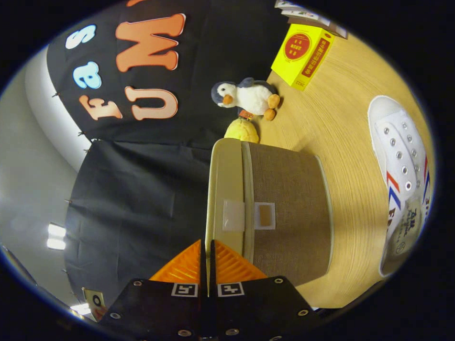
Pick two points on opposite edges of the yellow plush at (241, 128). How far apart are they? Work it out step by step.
Real span ≈ 10.7 cm
Edges: (228, 126), (257, 131)
Apparent span = sqrt((257 - 228)^2 + (131 - 126)^2) = 29 px
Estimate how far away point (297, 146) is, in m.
0.326
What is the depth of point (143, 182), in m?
1.034
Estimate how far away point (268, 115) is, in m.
0.437
